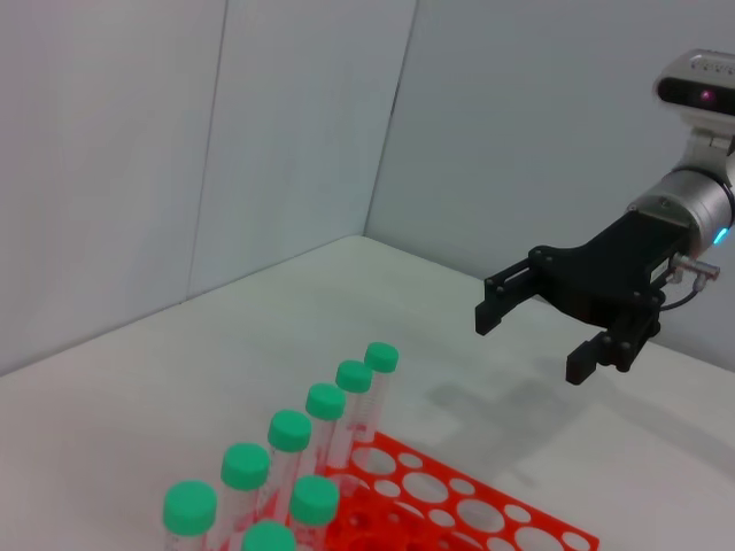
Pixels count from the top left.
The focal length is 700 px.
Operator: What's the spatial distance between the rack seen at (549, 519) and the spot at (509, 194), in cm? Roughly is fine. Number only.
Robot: 58
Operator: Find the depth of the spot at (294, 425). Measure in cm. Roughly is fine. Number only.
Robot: 34
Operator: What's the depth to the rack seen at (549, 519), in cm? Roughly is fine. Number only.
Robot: 42
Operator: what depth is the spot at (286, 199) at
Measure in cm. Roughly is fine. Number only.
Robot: 80
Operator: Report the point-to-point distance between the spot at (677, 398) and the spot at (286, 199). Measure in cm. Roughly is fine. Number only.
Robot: 48
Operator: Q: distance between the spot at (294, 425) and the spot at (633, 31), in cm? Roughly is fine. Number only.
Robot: 69
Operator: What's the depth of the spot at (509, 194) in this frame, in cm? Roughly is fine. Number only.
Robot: 93
